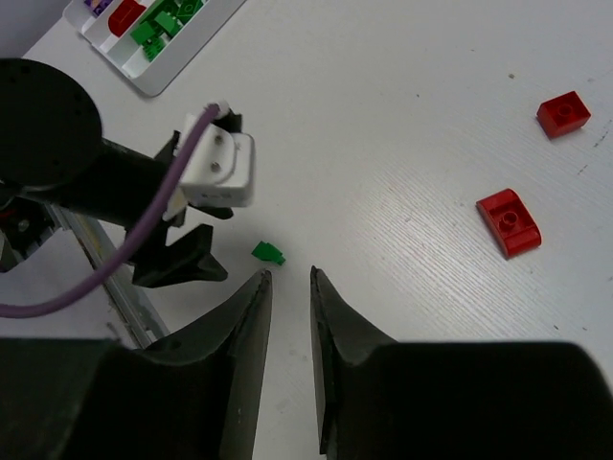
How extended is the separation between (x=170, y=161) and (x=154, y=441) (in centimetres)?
25.2

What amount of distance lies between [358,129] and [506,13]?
8.49 inches

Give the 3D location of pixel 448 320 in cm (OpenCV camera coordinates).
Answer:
(13.6, 8.2, 35.9)

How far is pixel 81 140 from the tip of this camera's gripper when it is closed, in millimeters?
125

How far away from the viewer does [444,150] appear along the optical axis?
40.7cm

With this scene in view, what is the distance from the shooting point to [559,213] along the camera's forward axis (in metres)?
0.357

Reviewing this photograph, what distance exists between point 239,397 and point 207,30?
0.587 meters

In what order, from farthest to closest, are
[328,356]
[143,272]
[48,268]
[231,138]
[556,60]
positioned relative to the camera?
[48,268]
[556,60]
[143,272]
[231,138]
[328,356]

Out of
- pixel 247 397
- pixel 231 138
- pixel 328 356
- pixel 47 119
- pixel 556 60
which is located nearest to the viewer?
pixel 328 356

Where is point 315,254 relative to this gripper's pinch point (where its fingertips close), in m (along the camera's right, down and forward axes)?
(0.016, 0.004, 0.268)

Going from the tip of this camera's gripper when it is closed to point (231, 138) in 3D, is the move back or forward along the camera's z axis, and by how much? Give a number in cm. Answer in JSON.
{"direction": "forward", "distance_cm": 7.5}

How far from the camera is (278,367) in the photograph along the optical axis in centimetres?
39.4

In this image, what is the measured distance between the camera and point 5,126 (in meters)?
0.164

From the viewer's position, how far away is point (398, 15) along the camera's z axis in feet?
1.555

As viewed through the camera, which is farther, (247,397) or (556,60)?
(556,60)

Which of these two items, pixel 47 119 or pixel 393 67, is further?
pixel 393 67

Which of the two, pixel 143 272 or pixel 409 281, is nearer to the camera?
pixel 143 272

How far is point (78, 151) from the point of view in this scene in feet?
0.592

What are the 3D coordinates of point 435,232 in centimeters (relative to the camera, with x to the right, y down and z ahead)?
(13.2, -0.3, 38.6)

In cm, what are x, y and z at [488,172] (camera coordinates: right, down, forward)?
(18.9, -6.6, 38.7)

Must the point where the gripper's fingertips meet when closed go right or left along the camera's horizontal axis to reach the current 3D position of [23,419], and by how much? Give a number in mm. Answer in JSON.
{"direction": "left", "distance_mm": 17}

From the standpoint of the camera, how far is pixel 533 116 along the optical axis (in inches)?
15.32

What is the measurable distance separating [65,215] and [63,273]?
0.298ft

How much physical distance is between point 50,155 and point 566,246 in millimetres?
405

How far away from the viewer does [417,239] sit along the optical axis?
389mm

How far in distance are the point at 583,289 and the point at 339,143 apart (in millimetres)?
287

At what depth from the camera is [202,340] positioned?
0.259 feet
